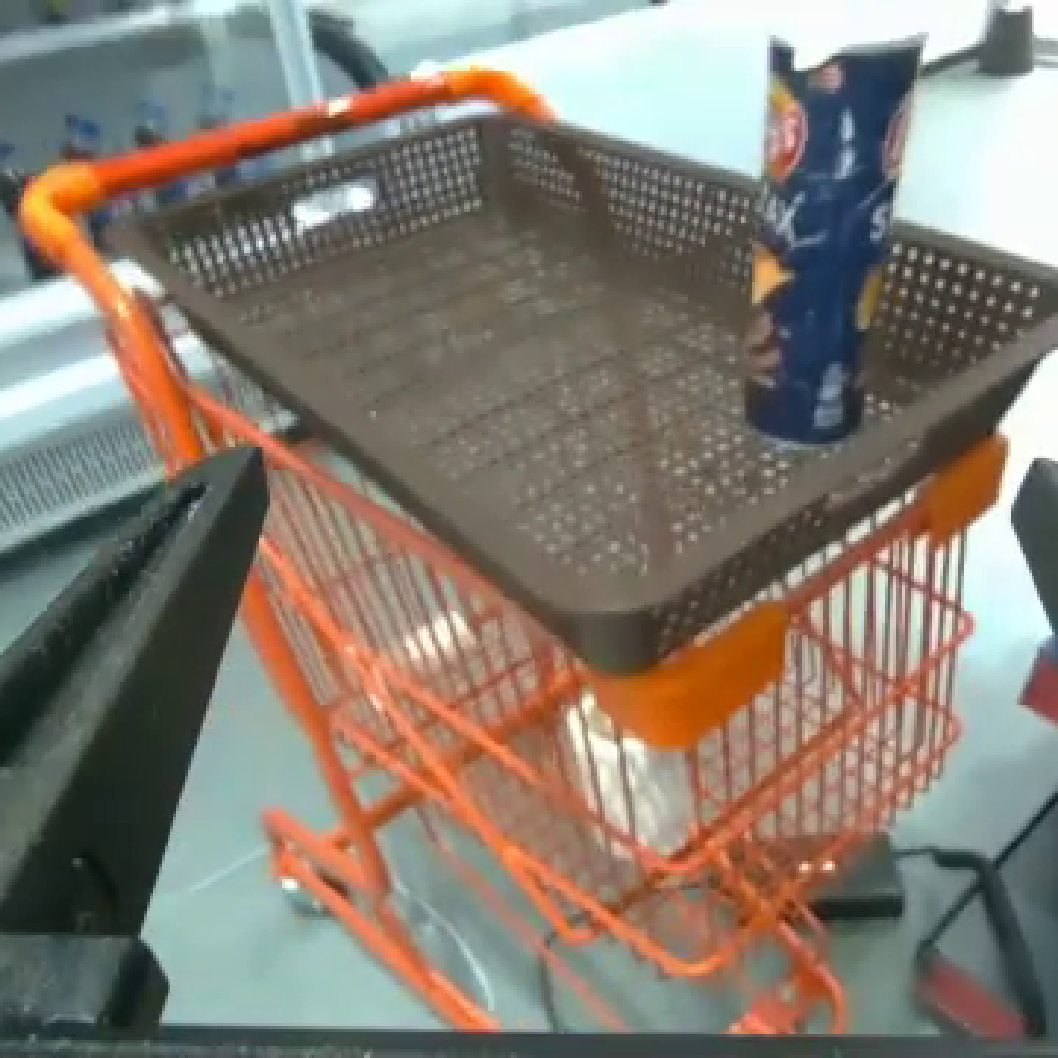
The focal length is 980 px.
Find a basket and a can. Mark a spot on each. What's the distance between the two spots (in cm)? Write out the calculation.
Basket: pixel (477, 351), depth ≈ 63.8 cm
Can: pixel (830, 239), depth ≈ 44.4 cm
Difference in the image plane ≈ 17.9 cm
Depth difference = 63.8 - 44.4 = 19.4 cm
Straight-line distance = sqrt(difference in the image plane^2 + depth difference^2) = sqrt(17.9^2 + 19.4^2) = 26.4 cm
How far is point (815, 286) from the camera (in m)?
0.461
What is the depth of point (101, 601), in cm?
9.4
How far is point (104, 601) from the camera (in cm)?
9.4
